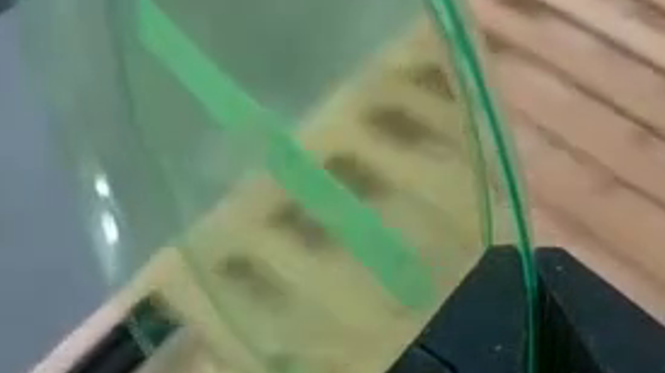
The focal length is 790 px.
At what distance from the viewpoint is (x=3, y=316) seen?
1.568m

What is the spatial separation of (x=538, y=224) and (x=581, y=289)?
202 millimetres

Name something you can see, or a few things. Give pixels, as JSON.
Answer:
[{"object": "green plate", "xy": [255, 117]}]

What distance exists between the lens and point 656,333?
74 mm

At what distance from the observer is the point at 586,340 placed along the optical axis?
0.073 m

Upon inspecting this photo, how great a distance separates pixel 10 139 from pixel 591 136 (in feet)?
5.423

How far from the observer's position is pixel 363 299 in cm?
18.1

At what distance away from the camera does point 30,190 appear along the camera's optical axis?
5.547 feet

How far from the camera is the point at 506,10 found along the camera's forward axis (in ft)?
1.080

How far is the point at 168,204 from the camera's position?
0.691 feet

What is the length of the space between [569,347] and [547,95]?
244 millimetres

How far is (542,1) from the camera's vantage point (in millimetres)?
326

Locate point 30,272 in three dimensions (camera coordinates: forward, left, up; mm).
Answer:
(1601, 559, -160)

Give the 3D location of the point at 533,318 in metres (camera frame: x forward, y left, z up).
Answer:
(0.085, -0.022, -0.015)
